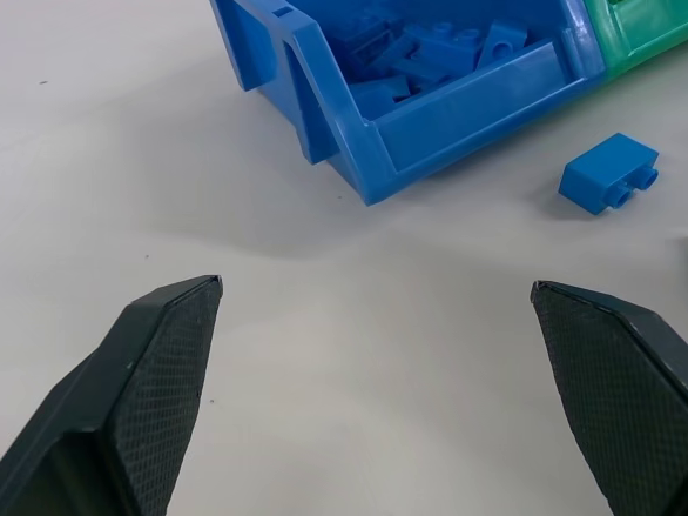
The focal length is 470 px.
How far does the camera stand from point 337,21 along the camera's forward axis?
0.905 feet

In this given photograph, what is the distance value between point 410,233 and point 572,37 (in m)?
0.103

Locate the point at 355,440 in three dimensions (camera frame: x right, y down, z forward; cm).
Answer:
(0.3, 5.3, 13.3)

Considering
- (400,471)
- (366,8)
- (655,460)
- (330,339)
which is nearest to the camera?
(655,460)

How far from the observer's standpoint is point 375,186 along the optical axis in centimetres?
16.9

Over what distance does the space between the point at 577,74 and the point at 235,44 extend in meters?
0.171

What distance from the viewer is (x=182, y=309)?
7.9 cm

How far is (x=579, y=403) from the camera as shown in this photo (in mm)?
82

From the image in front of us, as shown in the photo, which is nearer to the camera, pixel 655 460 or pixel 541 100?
pixel 655 460

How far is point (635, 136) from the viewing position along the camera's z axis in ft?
0.674

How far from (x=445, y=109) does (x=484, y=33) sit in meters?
0.082

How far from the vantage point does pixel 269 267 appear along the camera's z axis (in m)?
0.193

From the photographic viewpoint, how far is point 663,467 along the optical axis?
0.062m

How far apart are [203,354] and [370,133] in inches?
4.16

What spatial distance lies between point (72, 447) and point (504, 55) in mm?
209

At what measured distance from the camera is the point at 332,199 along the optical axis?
21.3 centimetres

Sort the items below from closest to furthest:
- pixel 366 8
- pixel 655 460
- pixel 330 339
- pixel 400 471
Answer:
pixel 655 460
pixel 400 471
pixel 330 339
pixel 366 8

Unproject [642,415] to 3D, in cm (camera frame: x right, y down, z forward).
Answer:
(4.3, 2.3, 6.6)

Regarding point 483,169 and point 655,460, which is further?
point 483,169

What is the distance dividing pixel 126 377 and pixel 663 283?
0.166 metres

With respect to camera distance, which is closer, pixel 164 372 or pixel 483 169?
pixel 164 372

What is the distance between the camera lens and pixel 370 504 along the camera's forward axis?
121 millimetres

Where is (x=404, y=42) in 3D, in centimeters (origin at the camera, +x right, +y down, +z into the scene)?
(3.3, -11.8, 25.5)
